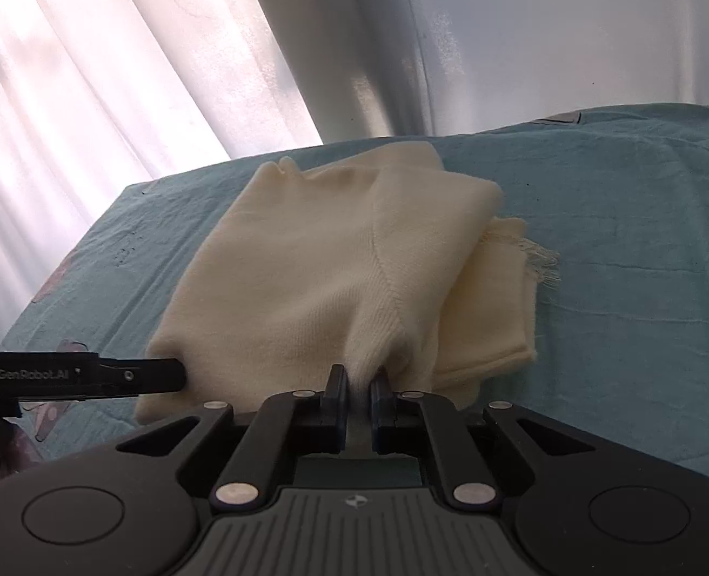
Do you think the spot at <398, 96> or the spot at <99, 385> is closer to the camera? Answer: the spot at <99, 385>
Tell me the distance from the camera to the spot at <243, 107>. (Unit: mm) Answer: around 527 millimetres
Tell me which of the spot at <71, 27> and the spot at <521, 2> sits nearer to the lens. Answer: the spot at <521, 2>
